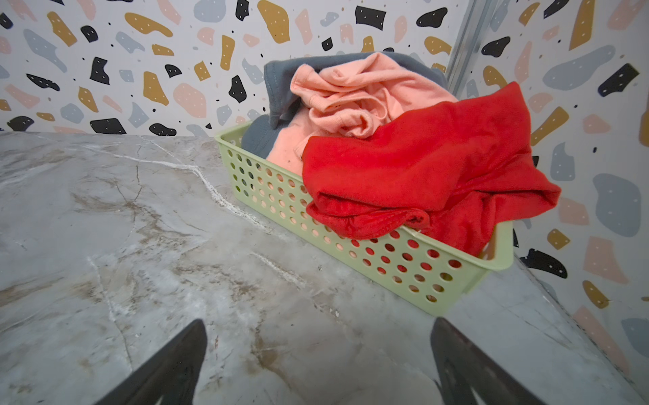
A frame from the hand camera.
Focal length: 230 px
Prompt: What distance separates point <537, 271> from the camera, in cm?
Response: Roughly 30.0 cm

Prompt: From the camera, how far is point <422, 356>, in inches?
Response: Roughly 7.0 in

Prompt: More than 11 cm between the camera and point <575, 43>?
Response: Yes

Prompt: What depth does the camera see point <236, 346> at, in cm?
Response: Roughly 17.3 cm

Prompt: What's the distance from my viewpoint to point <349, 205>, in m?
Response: Roughly 0.157 m

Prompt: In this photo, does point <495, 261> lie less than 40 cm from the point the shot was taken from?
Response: Yes

